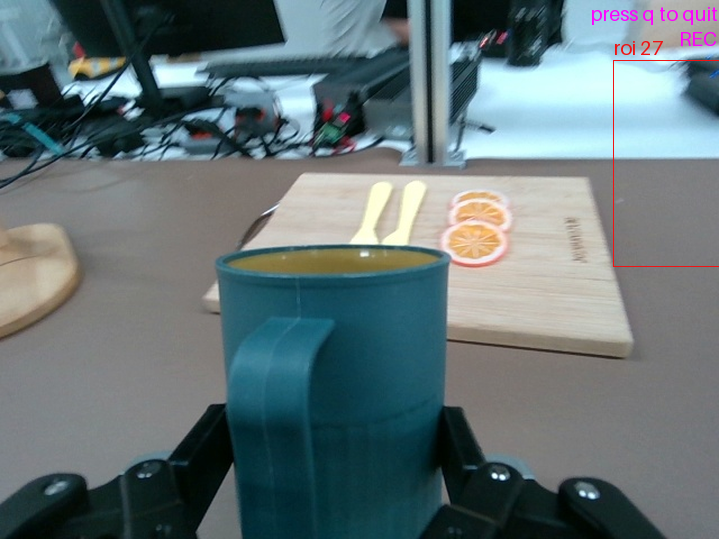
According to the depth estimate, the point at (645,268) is 14.3 inches from the camera.
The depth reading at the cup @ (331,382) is 4.6 inches.
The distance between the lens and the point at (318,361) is 4.5 inches.
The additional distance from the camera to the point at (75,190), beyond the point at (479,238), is 10.0 inches.
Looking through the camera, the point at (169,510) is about 3.6 inches away.
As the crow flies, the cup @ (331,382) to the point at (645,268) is 13.8 inches.
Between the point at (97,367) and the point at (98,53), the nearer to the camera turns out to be the point at (97,367).
